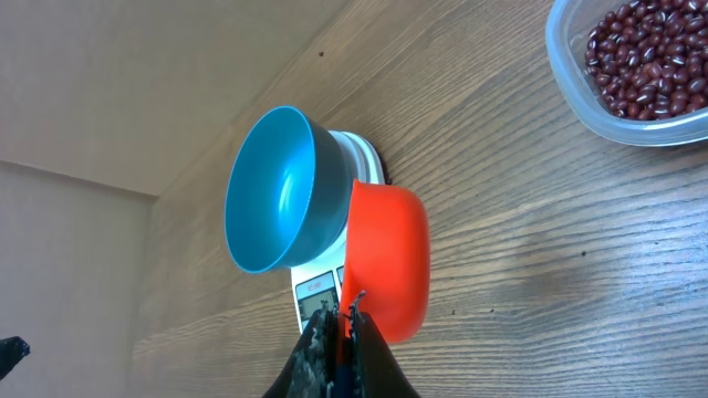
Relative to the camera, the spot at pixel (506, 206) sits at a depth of 0.279 metres.
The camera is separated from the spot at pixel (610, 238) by 0.227 metres.
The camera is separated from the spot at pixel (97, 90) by 0.609 metres.
